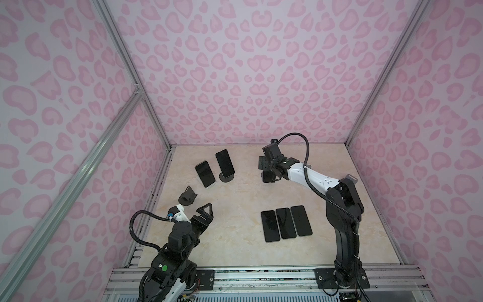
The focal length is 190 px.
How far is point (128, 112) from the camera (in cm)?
81.7
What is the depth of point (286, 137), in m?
0.833
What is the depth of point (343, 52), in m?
0.857
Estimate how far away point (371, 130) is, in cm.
106.2
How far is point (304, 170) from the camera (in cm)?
63.3
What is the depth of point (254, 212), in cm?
93.5
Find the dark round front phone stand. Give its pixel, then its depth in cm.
(187, 198), 92.2 cm
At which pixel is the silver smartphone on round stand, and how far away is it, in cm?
(225, 164), 98.7 cm
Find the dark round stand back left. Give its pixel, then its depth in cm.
(226, 179), 104.9 cm
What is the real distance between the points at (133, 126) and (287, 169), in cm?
77.5
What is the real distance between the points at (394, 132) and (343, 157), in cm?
31.9
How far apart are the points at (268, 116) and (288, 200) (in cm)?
49.3
